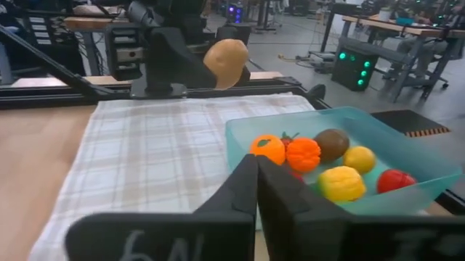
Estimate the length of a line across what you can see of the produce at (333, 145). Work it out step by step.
Real size ≈ 4.8 cm
Opposite edges: (328, 129), (337, 158)
Size in the image = sqrt((337 - 328)^2 + (158 - 129)^2) = 30 px
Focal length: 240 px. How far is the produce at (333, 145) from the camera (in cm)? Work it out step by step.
Distance from the camera = focal length * real size / size in the image = 240 * 4.8 / 30 = 38.4 cm
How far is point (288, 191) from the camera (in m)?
0.069
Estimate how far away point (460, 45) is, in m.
2.917
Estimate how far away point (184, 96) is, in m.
0.558
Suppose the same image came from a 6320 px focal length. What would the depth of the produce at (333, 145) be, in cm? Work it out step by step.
Distance from the camera = focal length * real size / size in the image = 6320 * 4.8 / 30 = 1011.2 cm
